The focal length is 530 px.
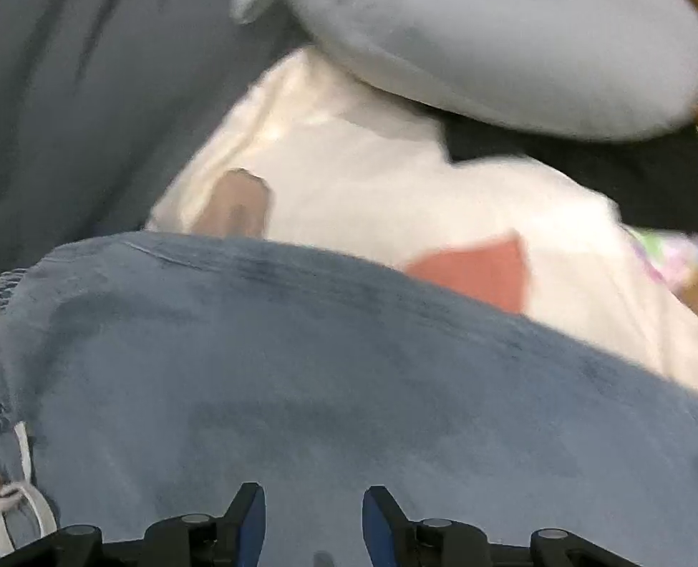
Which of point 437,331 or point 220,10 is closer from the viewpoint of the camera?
point 437,331

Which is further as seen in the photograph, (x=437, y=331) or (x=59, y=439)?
(x=59, y=439)

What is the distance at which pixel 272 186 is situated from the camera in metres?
0.33

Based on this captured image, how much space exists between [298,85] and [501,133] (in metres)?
0.15

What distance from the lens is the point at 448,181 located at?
0.906 feet

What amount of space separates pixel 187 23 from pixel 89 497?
30.1cm

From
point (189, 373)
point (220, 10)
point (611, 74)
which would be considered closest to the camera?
point (611, 74)

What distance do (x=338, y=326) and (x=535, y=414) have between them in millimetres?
101

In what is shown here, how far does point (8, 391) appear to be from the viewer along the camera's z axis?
1.022 feet

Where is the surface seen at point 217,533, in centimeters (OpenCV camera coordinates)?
(-2.4, 4.6, 8.9)

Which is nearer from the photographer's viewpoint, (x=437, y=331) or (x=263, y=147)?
(x=437, y=331)

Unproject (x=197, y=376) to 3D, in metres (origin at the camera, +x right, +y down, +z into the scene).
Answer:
(-0.079, 0.047, 0.267)

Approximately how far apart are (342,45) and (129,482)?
10.18 inches

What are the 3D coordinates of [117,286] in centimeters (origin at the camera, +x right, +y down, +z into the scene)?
(-13.5, -0.2, 29.4)

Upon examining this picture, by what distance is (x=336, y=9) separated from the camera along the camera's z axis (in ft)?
0.86

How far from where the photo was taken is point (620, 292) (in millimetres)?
229

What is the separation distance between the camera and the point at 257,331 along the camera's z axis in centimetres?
27.4

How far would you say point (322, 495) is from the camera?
0.741ft

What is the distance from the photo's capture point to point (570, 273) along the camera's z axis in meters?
0.23

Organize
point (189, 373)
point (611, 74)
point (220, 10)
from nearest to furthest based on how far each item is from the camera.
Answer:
1. point (611, 74)
2. point (189, 373)
3. point (220, 10)

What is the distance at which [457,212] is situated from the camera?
0.26 m

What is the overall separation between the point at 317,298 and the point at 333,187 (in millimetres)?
76

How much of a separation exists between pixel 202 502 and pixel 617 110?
27.0 centimetres
